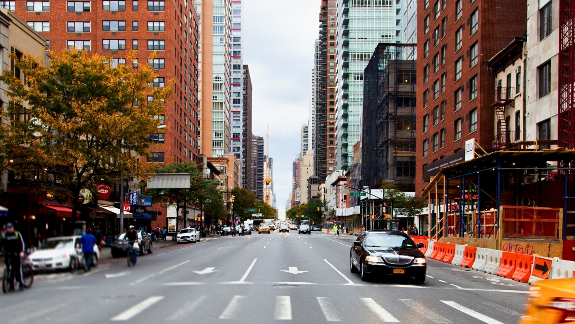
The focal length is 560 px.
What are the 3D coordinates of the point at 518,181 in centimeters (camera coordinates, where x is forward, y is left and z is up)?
(3035, -1259, -110)

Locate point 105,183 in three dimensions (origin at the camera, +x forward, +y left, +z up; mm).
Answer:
(34332, 11279, -1338)

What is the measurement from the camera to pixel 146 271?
71.0 feet

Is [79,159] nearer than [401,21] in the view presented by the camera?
Yes

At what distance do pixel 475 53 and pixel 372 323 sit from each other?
38851 millimetres

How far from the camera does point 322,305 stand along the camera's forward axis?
38.5 feet

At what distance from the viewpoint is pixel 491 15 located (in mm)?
25505

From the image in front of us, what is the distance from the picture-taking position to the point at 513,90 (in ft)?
129

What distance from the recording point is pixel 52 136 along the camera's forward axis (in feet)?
97.9

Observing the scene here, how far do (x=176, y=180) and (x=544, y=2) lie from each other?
1359 inches

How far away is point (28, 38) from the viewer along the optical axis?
36.8 metres

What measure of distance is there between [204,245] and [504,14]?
1117 inches

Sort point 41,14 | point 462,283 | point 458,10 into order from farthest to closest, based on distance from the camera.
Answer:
point 41,14
point 458,10
point 462,283

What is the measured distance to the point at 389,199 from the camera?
66.8 metres

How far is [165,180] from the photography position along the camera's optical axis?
5035 cm

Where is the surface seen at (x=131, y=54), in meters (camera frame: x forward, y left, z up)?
(33.84, 9.34, 6.39)

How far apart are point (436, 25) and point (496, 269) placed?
30379 millimetres

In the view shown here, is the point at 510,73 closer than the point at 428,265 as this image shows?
No

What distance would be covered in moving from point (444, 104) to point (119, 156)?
3532 centimetres

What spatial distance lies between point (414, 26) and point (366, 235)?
142 ft

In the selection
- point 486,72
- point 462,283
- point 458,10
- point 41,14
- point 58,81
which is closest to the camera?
point 462,283

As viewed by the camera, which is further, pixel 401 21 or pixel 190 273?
pixel 401 21

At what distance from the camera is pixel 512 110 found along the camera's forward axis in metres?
39.5
